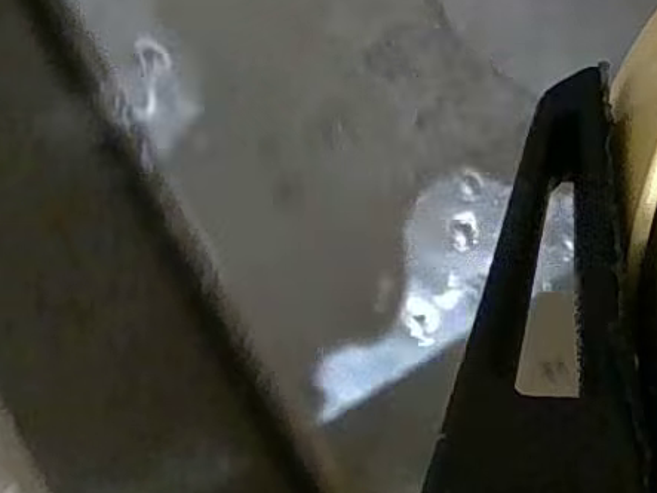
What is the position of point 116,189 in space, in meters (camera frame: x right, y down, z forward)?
(-0.077, -0.023, 0.384)

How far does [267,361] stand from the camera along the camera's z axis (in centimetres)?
41.0

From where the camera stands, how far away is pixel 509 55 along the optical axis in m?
0.41

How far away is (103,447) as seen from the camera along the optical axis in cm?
24.9

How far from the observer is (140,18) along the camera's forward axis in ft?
1.38

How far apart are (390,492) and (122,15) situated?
22.6cm

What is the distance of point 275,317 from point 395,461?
76mm

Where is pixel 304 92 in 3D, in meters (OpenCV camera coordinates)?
(-0.008, -0.066, 0.415)

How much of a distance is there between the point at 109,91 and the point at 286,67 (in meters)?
0.07

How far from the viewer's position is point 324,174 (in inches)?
16.24

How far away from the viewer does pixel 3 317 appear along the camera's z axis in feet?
0.78

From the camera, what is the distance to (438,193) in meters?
0.41

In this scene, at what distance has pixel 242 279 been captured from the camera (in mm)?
412

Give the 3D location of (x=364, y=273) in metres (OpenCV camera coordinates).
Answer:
(0.017, 0.010, 0.409)

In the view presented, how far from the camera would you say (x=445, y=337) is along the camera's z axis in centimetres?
40.5
